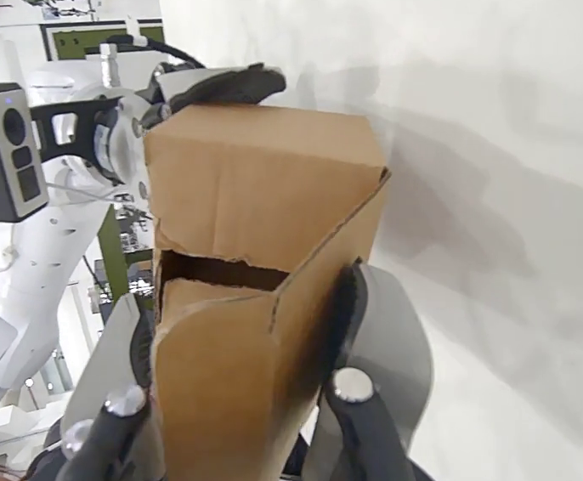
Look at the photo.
pixel [492, 180] camera range - 15.4 centimetres.
farther from lens, pixel [257, 419] or pixel [222, 206] - Pixel [222, 206].
depth at pixel [380, 389] - 8.9 centimetres.
pixel [62, 254] camera depth - 38.2 centimetres.
distance from pixel [62, 254] to pixel [257, 419] - 36.6 centimetres.
pixel [296, 6] z distance from camera - 26.0 centimetres.
distance camera to pixel [372, 44] - 20.2 centimetres.
